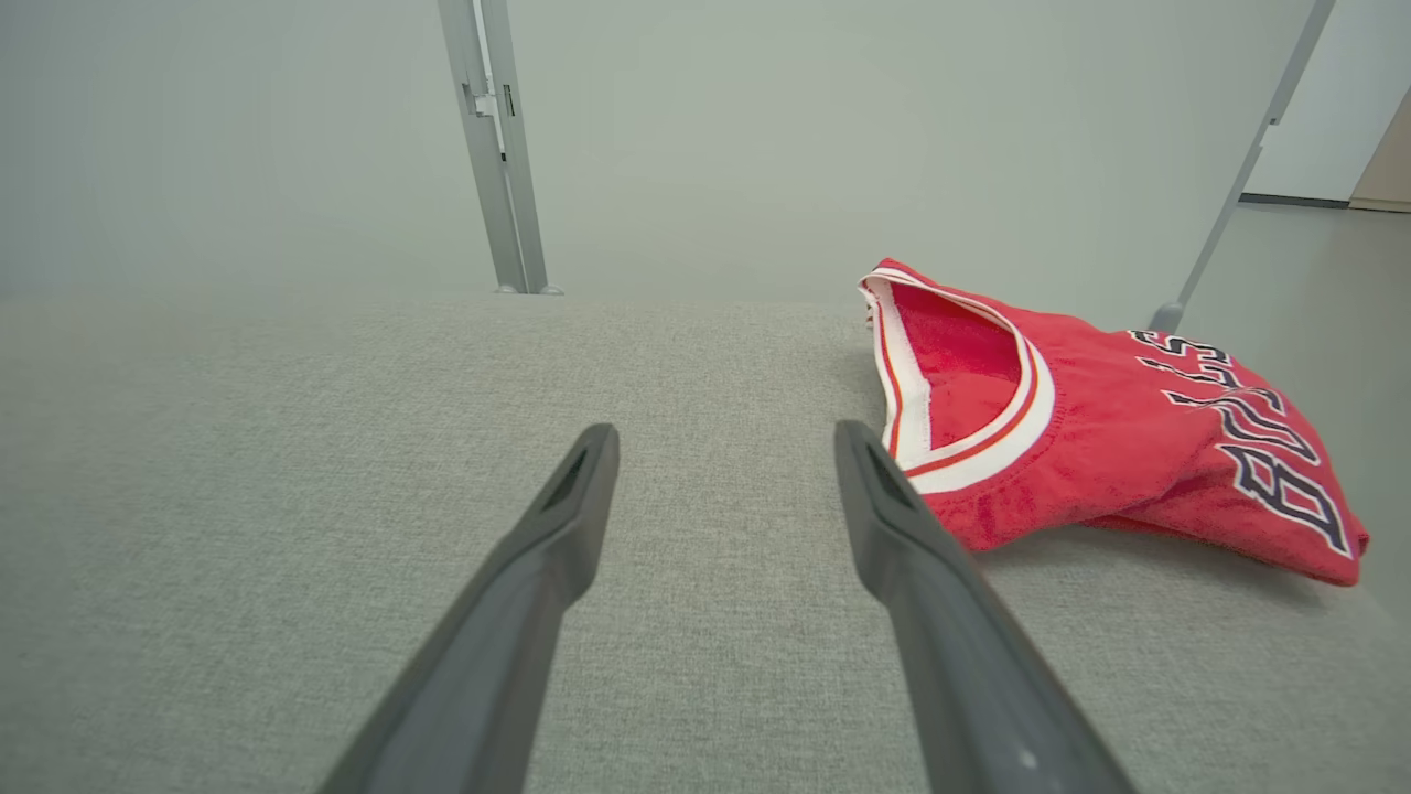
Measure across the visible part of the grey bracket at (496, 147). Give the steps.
Physical size ~ 7.6 cm
Edge pixels: (469, 153), (524, 142)
Size in pixels = sqrt((524 - 469)**2 + (153 - 142)**2) = 56 px
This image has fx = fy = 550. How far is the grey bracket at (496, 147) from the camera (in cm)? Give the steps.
Distance from the camera = focal length * physical size / size in pixels = 550 * 7.6 / 56 = 74.6 cm
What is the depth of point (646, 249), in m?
0.77
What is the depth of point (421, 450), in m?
0.28
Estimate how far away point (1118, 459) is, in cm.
21.3
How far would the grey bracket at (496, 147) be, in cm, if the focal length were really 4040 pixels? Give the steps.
Distance from the camera = focal length * physical size / size in pixels = 4040 * 7.6 / 56 = 548.3 cm
